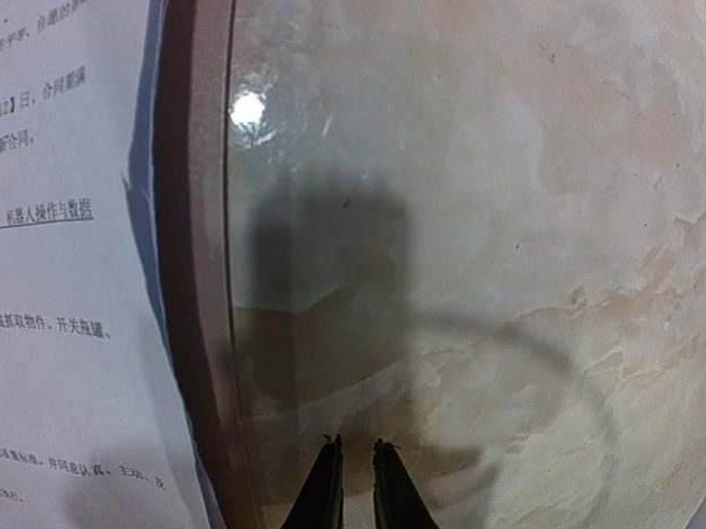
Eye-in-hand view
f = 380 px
- Need depth of the surface at <347, 205> from the camera.
- The surface at <347, 205> sits about 8.4 centimetres away.
- So how far away from us is the surface at <253, 254> in this picture?
- Depth: 8.3 centimetres.
- What's the distance to the surface at <678, 227> from the camera position?
- Roughly 10.5 centimetres.
